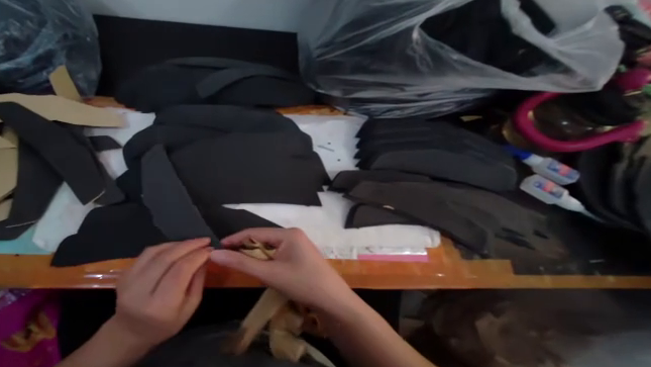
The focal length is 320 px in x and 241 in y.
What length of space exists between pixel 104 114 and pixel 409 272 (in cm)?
49.2

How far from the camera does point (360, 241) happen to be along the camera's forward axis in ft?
1.43

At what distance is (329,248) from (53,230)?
0.34m

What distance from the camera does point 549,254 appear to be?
0.52 metres

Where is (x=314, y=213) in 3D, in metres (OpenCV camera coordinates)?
(-0.016, 0.052, 0.432)

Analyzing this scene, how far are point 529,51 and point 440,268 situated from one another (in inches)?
15.43

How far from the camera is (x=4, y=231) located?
11.45 inches

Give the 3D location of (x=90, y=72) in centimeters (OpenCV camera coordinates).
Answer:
(-32.8, -20.9, 38.7)

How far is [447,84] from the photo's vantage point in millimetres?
416

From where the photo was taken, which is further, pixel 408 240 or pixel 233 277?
pixel 408 240

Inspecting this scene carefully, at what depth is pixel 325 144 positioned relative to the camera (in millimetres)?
498

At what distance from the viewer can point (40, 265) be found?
0.969 feet

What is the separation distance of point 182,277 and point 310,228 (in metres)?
0.21

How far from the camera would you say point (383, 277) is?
41.2 centimetres

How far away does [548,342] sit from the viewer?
108.6 centimetres

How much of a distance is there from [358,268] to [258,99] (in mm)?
341

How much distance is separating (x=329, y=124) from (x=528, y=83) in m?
0.24

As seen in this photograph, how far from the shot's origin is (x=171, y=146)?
370 mm

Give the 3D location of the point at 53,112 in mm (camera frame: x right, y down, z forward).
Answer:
(-345, -122, 340)
